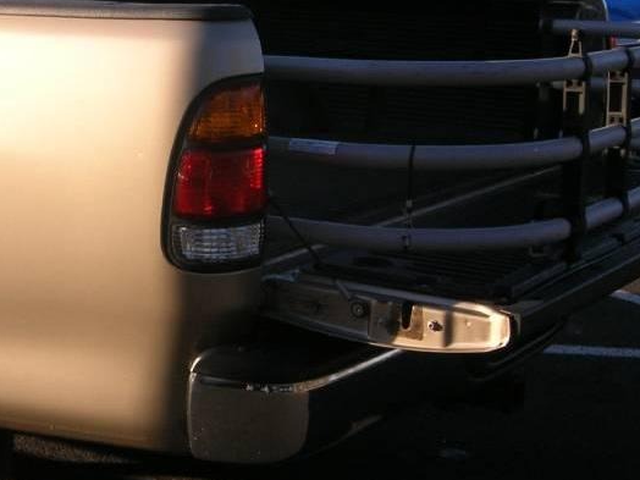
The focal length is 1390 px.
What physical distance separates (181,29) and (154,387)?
755 millimetres

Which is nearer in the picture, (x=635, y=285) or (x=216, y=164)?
(x=216, y=164)

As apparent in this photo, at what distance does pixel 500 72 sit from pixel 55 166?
1053 millimetres

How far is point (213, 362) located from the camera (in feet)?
9.59

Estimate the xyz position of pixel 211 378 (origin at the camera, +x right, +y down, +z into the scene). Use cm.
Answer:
(-23, 29, 291)

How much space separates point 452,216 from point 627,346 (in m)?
2.20

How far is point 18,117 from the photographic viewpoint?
9.49 ft

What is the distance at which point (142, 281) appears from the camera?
288 centimetres

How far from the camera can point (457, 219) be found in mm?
3867

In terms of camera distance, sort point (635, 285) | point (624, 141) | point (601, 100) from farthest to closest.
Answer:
1. point (635, 285)
2. point (601, 100)
3. point (624, 141)

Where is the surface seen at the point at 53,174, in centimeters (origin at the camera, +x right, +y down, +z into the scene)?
(-56, -14, 288)

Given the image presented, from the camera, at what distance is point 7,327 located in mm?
3015

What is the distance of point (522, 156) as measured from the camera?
3.23 meters

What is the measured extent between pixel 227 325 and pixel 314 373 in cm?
21

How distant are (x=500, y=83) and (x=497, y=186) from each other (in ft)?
3.38

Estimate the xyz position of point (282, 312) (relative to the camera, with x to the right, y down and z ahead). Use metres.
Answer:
(-0.08, 0.16, 3.05)

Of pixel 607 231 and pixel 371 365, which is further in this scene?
pixel 607 231

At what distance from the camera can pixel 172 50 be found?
2.80m

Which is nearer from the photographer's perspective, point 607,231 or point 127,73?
point 127,73

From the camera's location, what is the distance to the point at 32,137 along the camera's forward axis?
9.46 ft

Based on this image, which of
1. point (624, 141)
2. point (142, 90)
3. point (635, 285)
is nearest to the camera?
point (142, 90)

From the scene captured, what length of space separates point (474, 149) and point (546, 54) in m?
1.33

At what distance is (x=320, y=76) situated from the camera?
319cm
